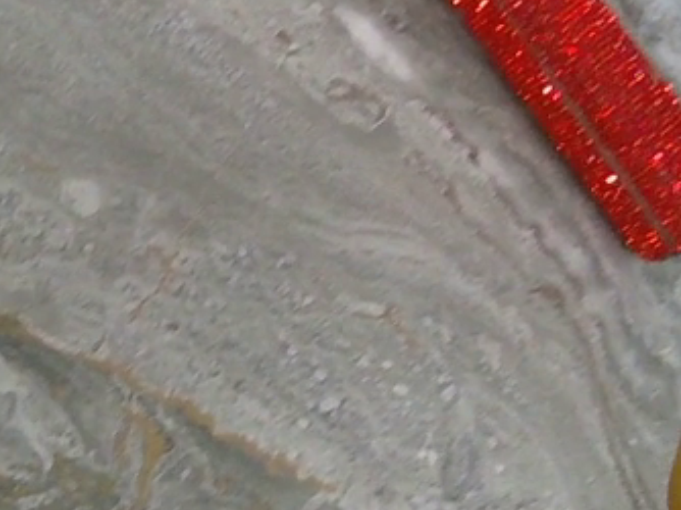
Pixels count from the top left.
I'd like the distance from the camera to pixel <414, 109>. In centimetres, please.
25.9 centimetres
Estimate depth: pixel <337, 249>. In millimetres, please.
228 millimetres
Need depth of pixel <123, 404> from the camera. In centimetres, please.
18.5 centimetres
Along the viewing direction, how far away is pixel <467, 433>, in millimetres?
231 millimetres
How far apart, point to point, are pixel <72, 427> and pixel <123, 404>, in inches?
0.5 inches
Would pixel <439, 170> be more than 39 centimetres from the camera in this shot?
no
